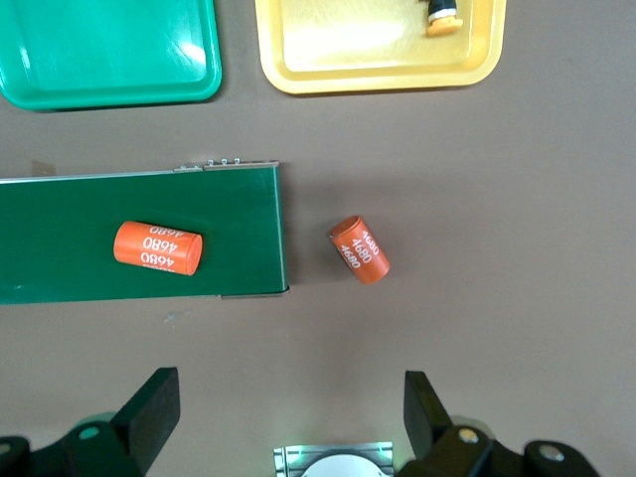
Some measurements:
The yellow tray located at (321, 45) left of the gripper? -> No.
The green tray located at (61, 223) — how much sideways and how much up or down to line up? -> Left 283 millimeters, up 47 millimeters.
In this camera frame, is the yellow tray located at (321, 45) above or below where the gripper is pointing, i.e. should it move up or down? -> Up.
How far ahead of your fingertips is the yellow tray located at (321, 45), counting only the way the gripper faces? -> 307 millimeters.
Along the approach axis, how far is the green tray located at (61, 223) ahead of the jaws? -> 281 millimeters.
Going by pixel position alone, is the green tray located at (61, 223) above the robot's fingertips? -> Yes.
